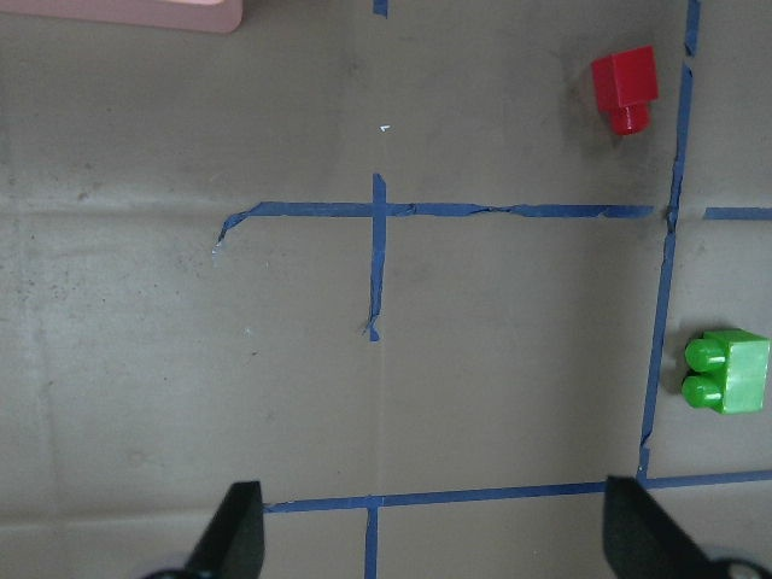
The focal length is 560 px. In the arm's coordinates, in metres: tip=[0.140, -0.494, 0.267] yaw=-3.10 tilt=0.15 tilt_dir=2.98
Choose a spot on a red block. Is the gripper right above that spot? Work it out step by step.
Red block: at (623, 75)
Where the gripper would land: (352, 316)
Error right in the picture: about 0.190 m
Error up in the picture: about 0.168 m
Picture right, in the arm's axes = (cos(yaw), sin(yaw)) = (cos(-3.10), sin(-3.10)) = (-0.999, -0.042)
Picture up, in the arm's axes = (-sin(yaw), cos(yaw)) = (0.042, -0.999)
Move = error right * picture right + error up * picture up = 0.190 * (-0.999, -0.042) + 0.168 * (0.042, -0.999) = (-0.183, -0.176) m
Target = tip + move = (0.140, -0.494) + (-0.183, -0.176) = (-0.043, -0.670) m
Distance to move = sqrt((-0.183)^2 + (-0.176)^2) = 0.254 m
Lined up (within 0.02 m)? 0.254 >= 0.02, so no
